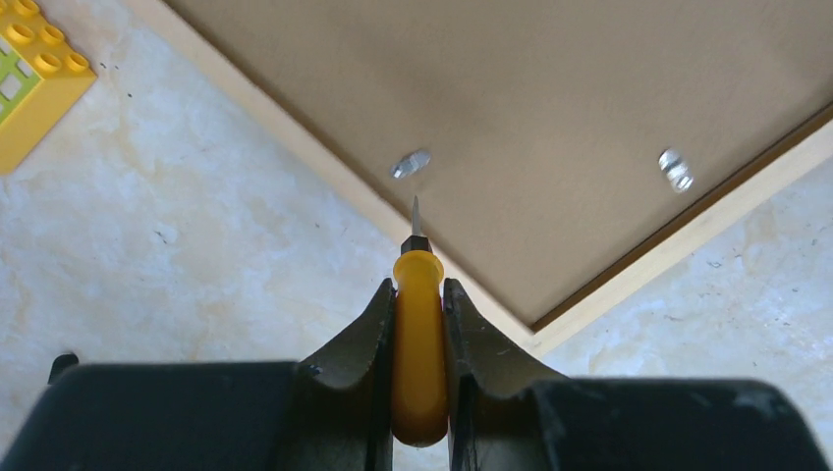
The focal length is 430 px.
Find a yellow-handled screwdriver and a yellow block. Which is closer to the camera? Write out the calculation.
Yellow-handled screwdriver: pixel (417, 388), depth ≈ 10.0 cm
Yellow block: pixel (35, 49), depth ≈ 20.6 cm
Depths: 10.0 < 20.6
Closer to the camera: yellow-handled screwdriver
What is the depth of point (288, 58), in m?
0.21
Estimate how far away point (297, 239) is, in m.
0.26
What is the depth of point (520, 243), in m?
0.23
